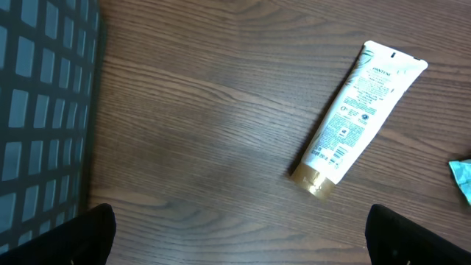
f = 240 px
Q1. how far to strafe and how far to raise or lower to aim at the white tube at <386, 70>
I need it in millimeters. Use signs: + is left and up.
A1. -183, 14

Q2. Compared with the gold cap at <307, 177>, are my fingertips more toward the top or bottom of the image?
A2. bottom

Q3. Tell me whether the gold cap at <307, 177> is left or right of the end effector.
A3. right

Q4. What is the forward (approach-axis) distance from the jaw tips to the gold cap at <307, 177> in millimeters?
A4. 154

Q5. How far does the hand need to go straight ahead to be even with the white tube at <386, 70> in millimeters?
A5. 223

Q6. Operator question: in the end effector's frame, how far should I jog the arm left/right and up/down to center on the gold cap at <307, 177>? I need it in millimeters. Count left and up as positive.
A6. -83, -94

